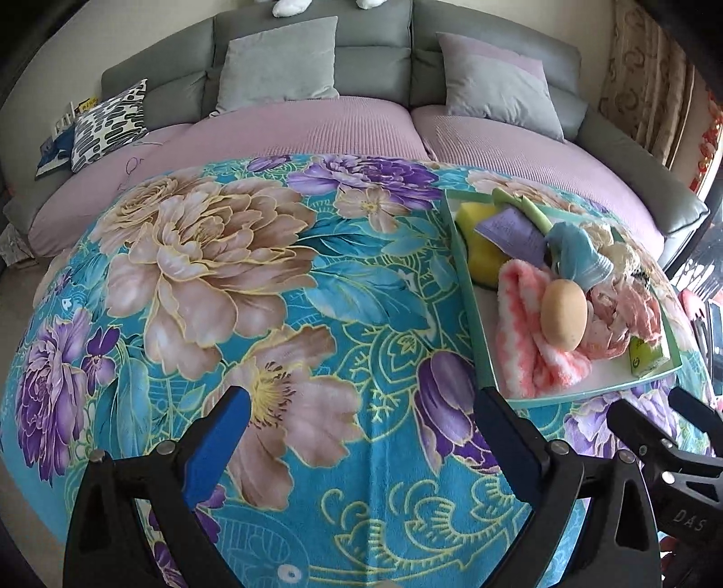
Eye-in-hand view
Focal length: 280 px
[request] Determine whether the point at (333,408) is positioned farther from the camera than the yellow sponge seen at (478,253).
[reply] no
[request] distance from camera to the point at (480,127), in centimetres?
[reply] 53.9 cm
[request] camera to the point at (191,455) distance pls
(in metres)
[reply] 0.063 m
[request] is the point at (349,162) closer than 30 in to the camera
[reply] yes
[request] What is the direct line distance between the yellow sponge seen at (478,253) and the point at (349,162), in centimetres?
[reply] 25.7 cm
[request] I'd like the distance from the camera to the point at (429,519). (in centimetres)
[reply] 13.2 cm
